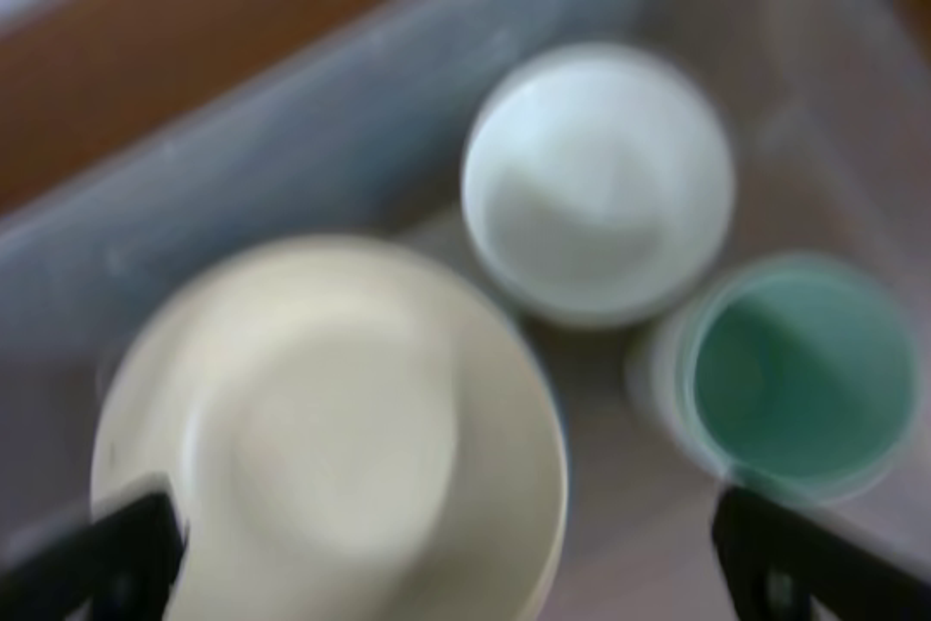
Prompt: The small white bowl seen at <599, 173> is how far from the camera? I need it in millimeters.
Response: 292 millimeters.

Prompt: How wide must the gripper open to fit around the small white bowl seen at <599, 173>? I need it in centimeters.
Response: 12.2 centimeters.

